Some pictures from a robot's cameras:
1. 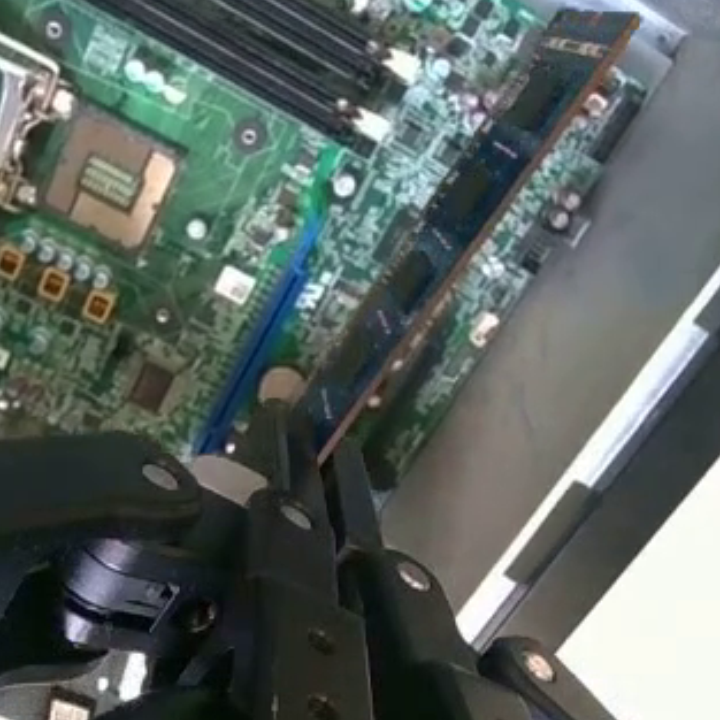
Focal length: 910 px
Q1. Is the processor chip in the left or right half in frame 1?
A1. left

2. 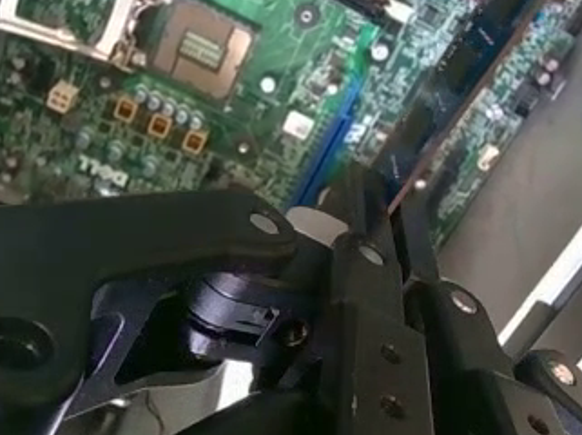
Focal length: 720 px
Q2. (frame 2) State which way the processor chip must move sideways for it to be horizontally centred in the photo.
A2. right

